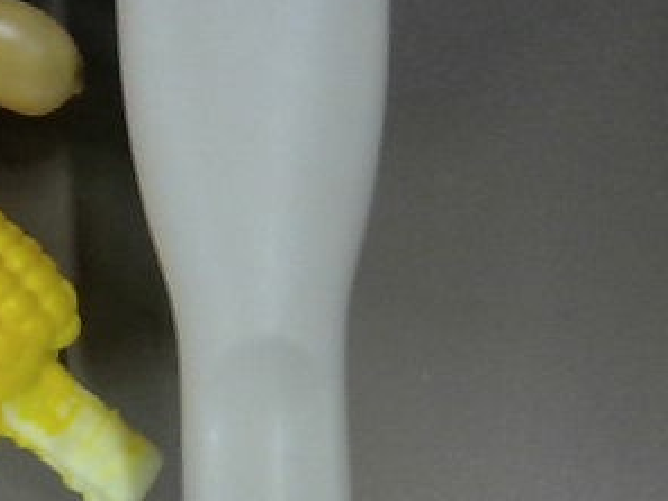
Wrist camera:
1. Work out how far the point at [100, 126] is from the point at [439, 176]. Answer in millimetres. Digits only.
72
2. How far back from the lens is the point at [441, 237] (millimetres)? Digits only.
224
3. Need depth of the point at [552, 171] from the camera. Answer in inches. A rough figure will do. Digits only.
9
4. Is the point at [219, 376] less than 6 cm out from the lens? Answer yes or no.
no
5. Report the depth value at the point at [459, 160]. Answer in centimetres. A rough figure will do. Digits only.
22
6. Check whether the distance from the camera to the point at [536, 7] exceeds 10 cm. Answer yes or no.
yes
